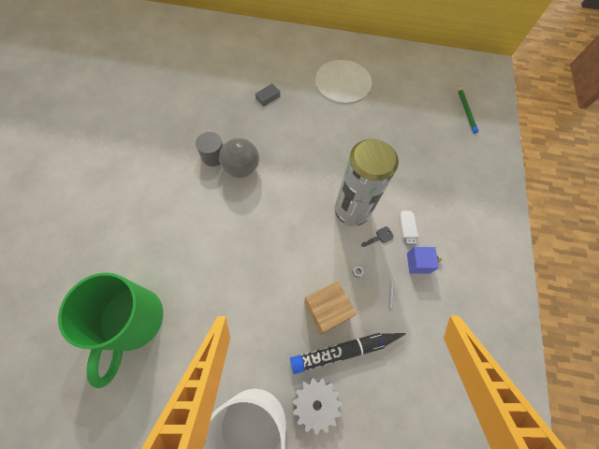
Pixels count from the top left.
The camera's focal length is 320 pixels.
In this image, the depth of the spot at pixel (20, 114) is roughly 52 centimeters.
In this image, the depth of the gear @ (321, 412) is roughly 35 centimeters.
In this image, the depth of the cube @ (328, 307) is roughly 37 centimeters.
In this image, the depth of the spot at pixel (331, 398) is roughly 36 centimeters.
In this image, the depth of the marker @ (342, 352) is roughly 38 centimeters.
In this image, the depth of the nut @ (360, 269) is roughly 43 centimeters.
